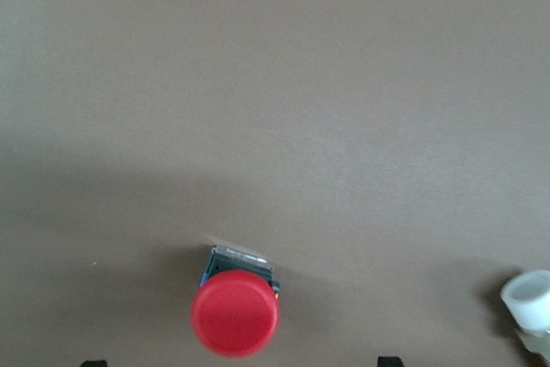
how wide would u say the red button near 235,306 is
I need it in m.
0.038

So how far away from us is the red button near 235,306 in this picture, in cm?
19.5

